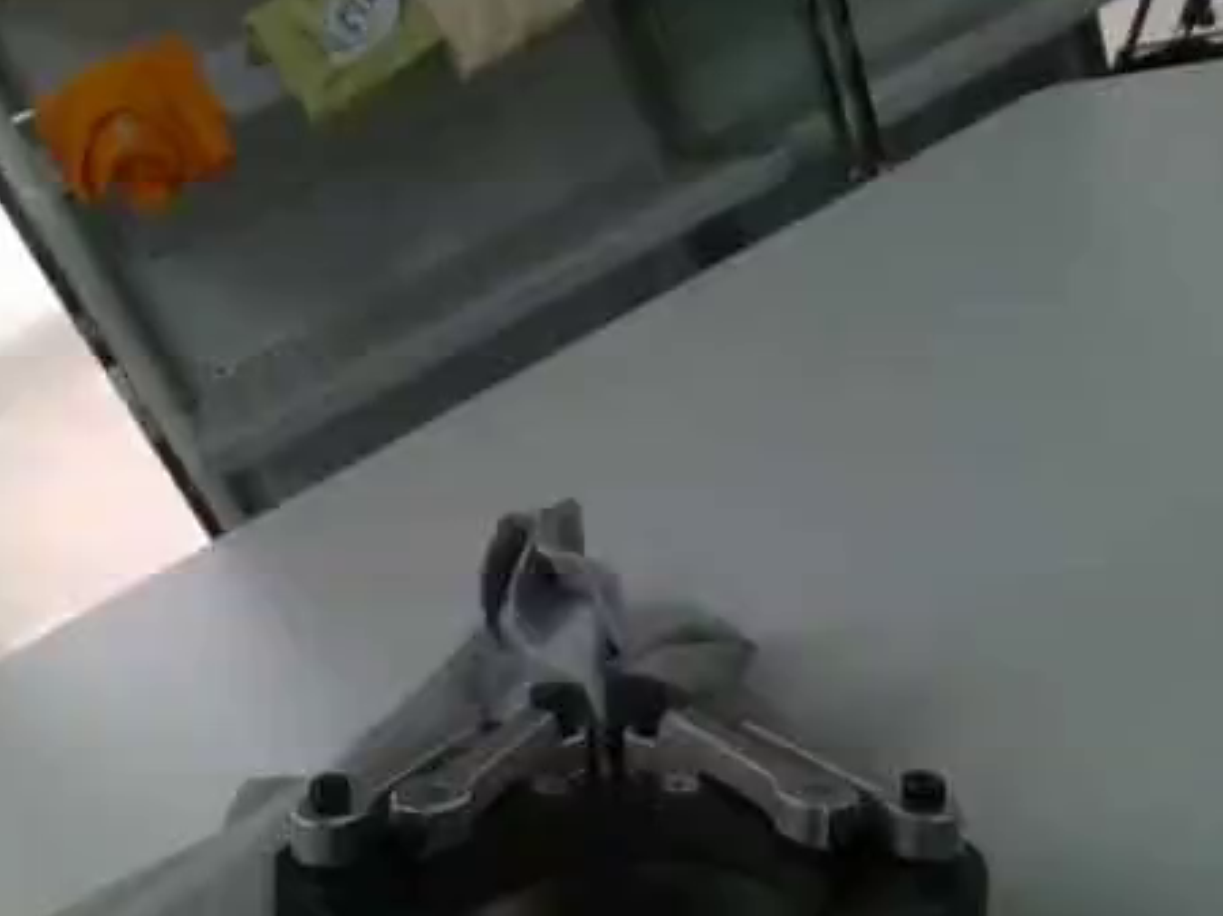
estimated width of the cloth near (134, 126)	18.4 cm.
